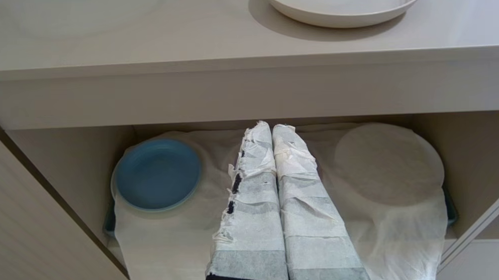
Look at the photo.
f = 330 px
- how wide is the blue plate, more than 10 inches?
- nope
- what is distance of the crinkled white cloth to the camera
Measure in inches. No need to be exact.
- approximately 28 inches
